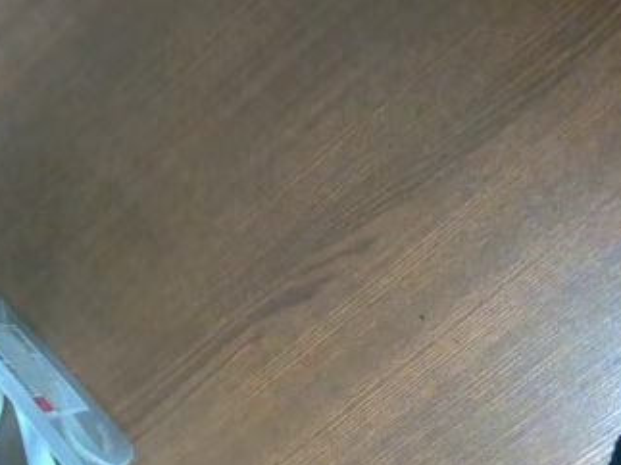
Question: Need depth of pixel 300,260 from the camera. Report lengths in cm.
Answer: Close to 42.1 cm.

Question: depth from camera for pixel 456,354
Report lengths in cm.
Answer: Close to 40.0 cm.

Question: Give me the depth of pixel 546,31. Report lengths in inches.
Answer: Estimated at 16.5 in.

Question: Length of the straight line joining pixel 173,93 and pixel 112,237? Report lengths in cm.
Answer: About 11.3 cm apart.

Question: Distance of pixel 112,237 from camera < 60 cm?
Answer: yes

